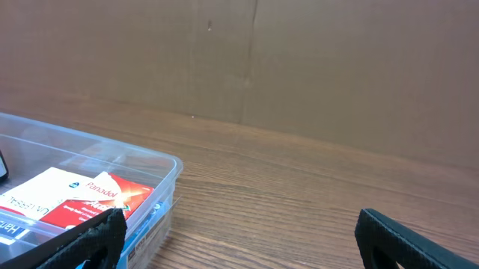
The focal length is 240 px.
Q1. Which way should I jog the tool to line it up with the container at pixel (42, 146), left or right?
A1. left

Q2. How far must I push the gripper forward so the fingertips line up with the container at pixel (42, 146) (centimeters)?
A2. 22.5 cm

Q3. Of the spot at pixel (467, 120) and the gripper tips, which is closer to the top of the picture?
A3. the spot at pixel (467, 120)

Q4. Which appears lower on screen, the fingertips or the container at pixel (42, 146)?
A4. the fingertips

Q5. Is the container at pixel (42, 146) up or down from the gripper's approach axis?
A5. down

